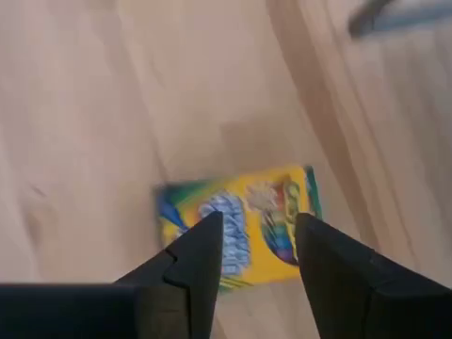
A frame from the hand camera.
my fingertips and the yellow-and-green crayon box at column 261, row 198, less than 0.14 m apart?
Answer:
yes
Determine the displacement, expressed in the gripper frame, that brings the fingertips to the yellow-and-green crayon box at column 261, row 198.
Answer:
0.005 m right / 0.029 m down / 0.081 m forward
